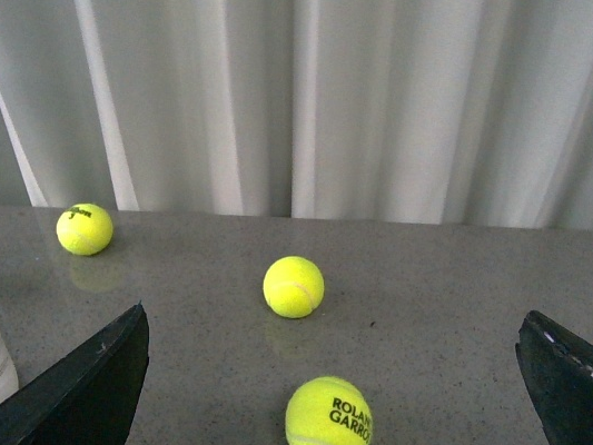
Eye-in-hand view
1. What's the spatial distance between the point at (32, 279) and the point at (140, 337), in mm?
551 mm.
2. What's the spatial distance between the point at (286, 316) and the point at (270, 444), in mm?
149 mm.
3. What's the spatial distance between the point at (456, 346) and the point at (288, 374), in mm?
181 mm.
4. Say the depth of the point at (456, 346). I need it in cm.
46.7 cm.
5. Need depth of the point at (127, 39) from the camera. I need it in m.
0.571 m.
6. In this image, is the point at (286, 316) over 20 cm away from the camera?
Yep.
